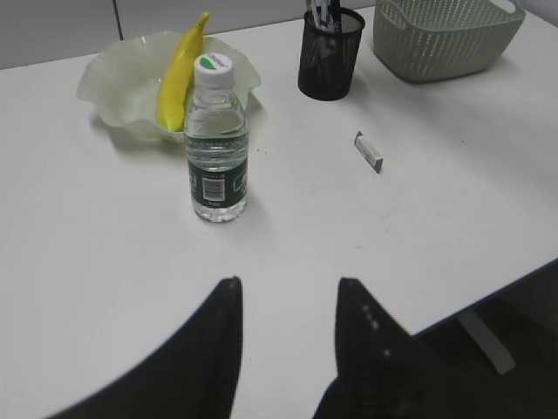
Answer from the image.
Q1. Depth reading at the eraser?
A1. 53.6 cm.

Q2. In which lateral direction, left or right, does the bottle sit relative to the gripper?
A2. Left.

Q3. Determine whether the eraser is positioned to the right of the gripper in the frame. (yes/no)
A3. Yes.

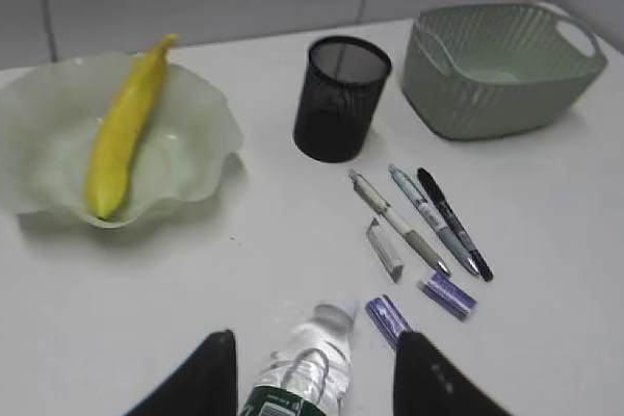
Q4. Depth reading at the pen seen at column 364, row 189?
A4. 51.2 cm.

Q5. In which lateral direction, left or right, does the banana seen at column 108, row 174 sit relative to the gripper?
A5. Left.

Q6. Determine whether the pen seen at column 364, row 189 is positioned to the right of the gripper in the frame. (yes/no)
A6. Yes.

